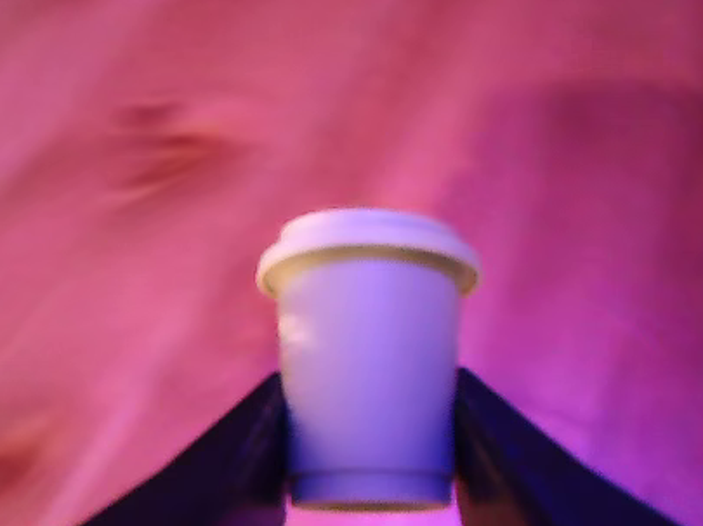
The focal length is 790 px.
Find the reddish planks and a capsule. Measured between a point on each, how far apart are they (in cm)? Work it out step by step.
Reddish planks: pixel (35, 96), depth ≈ 34.8 cm
Capsule: pixel (370, 356), depth ≈ 11.5 cm
Offset across the image ≈ 15.3 cm
Depth offset = 34.8 − 11.5 = 23.3 cm
Distance = √(offset across the image² + depth offset²) = √(15.3² + 23.3²) = 27.9 cm
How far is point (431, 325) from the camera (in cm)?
11.9
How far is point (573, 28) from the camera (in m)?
0.343
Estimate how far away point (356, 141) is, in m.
0.316
